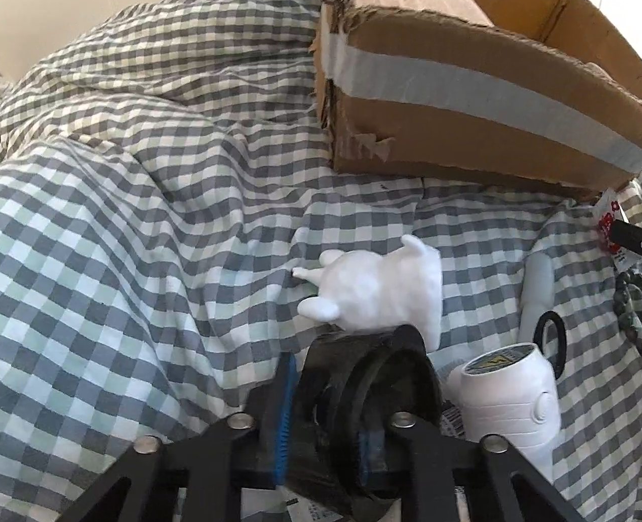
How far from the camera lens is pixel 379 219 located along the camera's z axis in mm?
191

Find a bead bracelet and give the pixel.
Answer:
(640, 316)

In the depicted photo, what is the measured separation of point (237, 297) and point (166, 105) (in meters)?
0.19

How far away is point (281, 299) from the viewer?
158 millimetres

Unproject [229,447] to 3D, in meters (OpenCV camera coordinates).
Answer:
(-0.023, 0.045, 0.064)

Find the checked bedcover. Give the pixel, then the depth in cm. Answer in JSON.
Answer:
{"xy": [103, 250], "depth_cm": 12.5}

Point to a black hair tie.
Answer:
[551,336]

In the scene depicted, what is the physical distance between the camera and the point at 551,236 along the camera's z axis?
18.5 cm

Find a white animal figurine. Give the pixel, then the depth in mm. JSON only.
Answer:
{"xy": [380, 285], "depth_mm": 133}

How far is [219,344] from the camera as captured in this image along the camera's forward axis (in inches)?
5.62

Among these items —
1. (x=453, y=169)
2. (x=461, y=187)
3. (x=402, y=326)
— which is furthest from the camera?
(x=461, y=187)

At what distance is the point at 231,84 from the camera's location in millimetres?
256

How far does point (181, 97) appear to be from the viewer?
0.25 m

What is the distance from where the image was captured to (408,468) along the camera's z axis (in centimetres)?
6.1

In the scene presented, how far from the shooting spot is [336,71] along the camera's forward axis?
134mm

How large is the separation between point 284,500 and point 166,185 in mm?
201

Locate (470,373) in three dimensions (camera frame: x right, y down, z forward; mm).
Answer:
(58, 43, 105)

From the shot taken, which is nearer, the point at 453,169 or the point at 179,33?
the point at 453,169

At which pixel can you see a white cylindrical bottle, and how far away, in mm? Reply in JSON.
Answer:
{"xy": [511, 402], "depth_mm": 86}

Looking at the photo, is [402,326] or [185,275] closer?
[402,326]

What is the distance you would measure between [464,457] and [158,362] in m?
0.13

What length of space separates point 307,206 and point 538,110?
0.505ft
